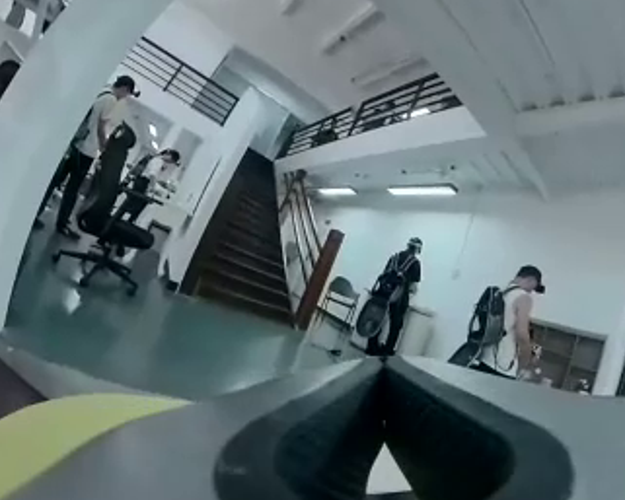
- pixel x=361, y=166 depth (from camera): 420 centimetres
- distance from camera to pixel x=326, y=158: 459 centimetres
- measured depth of pixel x=386, y=181: 458 centimetres
- nearer of pixel x=442, y=96 and pixel x=544, y=121: Pixel x=544, y=121
- sensor-to-pixel x=413, y=104 distance: 347 centimetres
- pixel x=331, y=248 camera range: 353 centimetres
- pixel x=331, y=248–pixel x=413, y=104 distance: 224 centimetres
- pixel x=361, y=166–pixel x=386, y=181 distance: 63 centimetres
